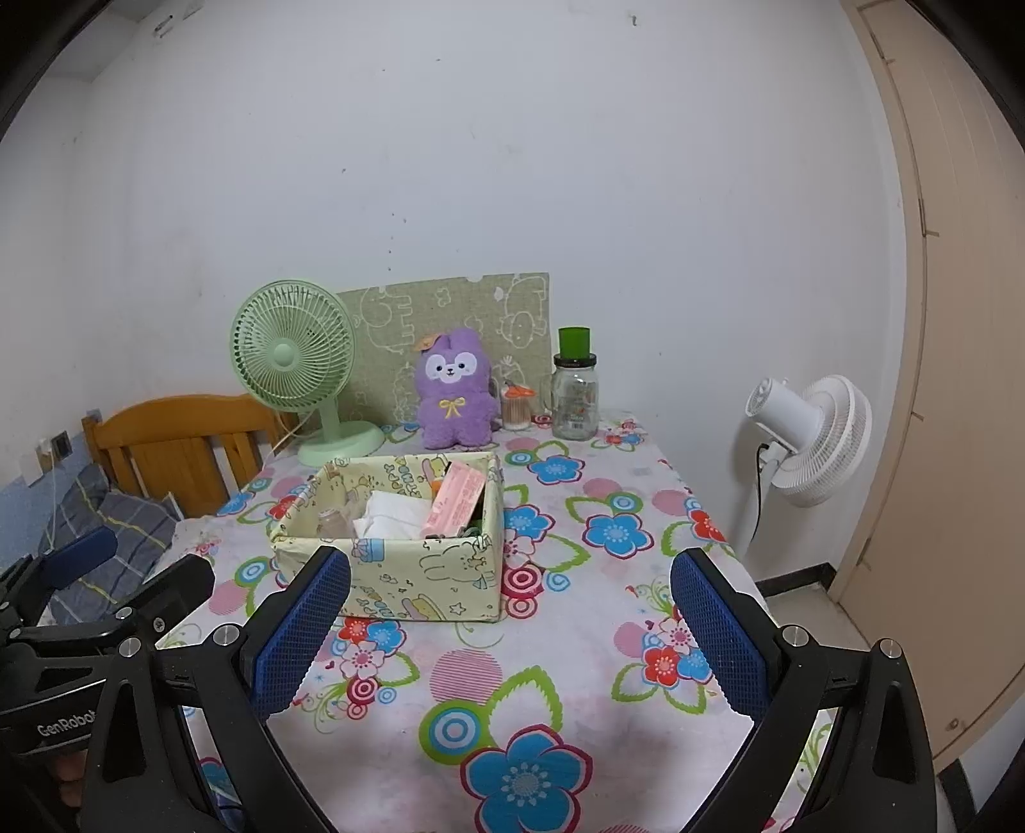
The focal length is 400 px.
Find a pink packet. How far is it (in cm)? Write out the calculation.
Position in the image: (457, 498)
Edge pixels: (436, 496), (472, 512)
Size in pixels = sqrt((472 - 436)^2 + (512 - 496)^2) = 39 px
Actual size: about 3.8 cm
Depth = focal length * actual size / size in pixels = 400 * 3.8 / 39 = 39.0 cm
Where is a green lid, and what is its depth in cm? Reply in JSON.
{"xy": [574, 339], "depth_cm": 61.3}
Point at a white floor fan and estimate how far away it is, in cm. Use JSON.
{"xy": [820, 429], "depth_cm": 59.9}
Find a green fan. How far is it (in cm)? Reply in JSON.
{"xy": [293, 339], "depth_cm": 51.2}
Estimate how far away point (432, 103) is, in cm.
54.5
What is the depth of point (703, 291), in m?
0.704
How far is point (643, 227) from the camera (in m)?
0.656
